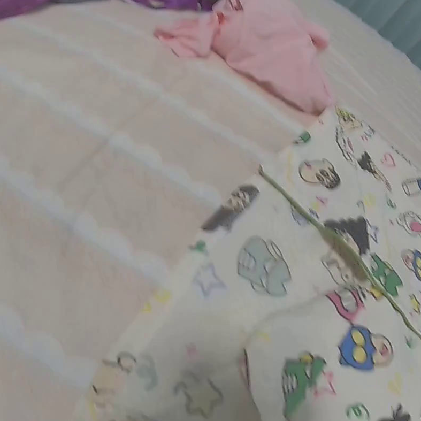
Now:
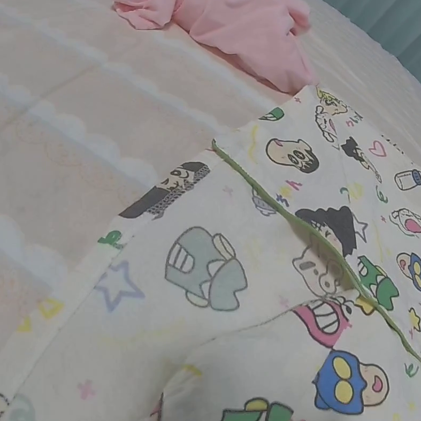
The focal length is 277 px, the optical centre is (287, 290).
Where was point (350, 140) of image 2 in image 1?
[364, 155]
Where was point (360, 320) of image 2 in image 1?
[371, 303]
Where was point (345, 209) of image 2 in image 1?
[361, 218]
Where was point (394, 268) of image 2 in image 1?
[399, 263]
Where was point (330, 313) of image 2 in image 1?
[350, 298]
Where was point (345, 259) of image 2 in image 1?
[360, 257]
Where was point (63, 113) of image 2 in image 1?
[142, 144]
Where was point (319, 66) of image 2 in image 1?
[337, 81]
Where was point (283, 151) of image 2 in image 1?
[312, 171]
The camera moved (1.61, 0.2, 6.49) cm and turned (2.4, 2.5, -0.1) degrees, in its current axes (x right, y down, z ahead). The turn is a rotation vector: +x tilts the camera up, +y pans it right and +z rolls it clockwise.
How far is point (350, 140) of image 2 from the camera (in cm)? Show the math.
In image 1: (364, 155)
Lens distortion: too large to triangulate
Estimated depth ≈ 27.2 cm
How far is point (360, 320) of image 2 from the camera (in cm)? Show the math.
In image 1: (371, 303)
Lens distortion: small
Without the rotation = (371, 303) rotated by (-2.4, -2.5, 0.1) degrees = (358, 315)
Disparity in y = 315 − 320 = -5 px, too small to triangulate
Estimated depth ≈ 18.3 cm
